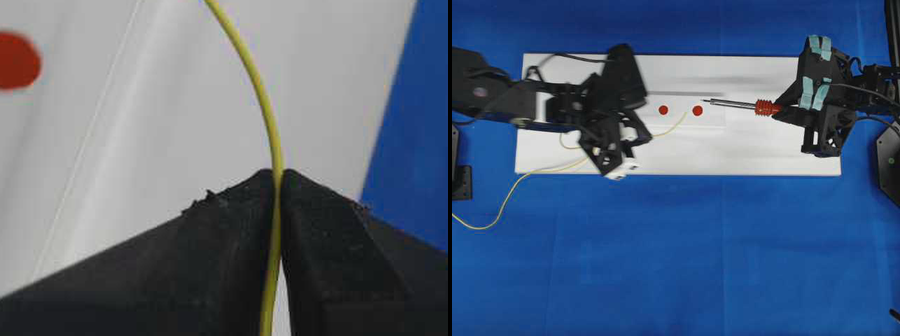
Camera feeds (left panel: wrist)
Operator: i need the depth for the surface at x=359, y=285
No need to be exact. Say it as you would aloud.
Robot: eighty-six millimetres
Operator: Depth to the surface at x=425, y=38, please. No need to be exact. Say it as you would aloud.
Robot: two hundred seventy-two millimetres
Operator: what is distance of the surface at x=226, y=2 to the camera
No need to be exact. Say it as you would aloud.
Robot: two hundred fifty-three millimetres
